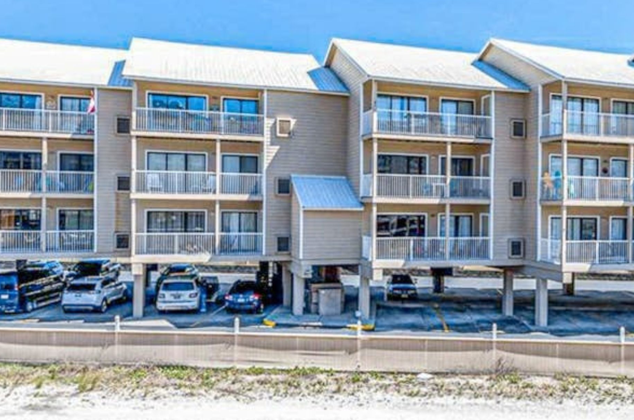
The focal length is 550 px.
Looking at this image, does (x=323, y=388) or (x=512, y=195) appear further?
(x=512, y=195)

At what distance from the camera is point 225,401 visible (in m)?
14.2

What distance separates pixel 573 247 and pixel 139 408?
15.2 m

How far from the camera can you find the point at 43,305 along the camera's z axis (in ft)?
83.2

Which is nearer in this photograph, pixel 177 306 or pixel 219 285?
pixel 177 306

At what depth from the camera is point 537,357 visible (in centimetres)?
1461

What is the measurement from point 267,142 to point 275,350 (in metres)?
10.2

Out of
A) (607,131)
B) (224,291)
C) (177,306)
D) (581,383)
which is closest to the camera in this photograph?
(581,383)

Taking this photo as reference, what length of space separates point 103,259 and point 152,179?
381cm

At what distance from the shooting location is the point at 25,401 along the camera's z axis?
1473 centimetres

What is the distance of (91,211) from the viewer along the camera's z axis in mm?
25014

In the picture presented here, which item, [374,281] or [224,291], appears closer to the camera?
[374,281]

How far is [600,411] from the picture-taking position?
1255cm

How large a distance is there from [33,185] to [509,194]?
761 inches

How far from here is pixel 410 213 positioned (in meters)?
22.4

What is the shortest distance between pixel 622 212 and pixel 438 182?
25.4 ft

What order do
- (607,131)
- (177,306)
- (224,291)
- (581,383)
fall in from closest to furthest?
1. (581,383)
2. (607,131)
3. (177,306)
4. (224,291)

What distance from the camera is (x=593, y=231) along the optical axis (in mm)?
21341

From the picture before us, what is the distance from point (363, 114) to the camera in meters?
21.9

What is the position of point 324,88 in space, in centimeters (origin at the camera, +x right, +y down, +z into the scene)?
(38, -532, 2392)

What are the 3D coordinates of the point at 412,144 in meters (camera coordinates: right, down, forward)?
(3.98, -2.69, 22.18)

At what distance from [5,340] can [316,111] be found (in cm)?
1365

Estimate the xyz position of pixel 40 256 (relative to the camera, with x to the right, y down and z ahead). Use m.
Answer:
(-10.60, 1.79, 23.23)
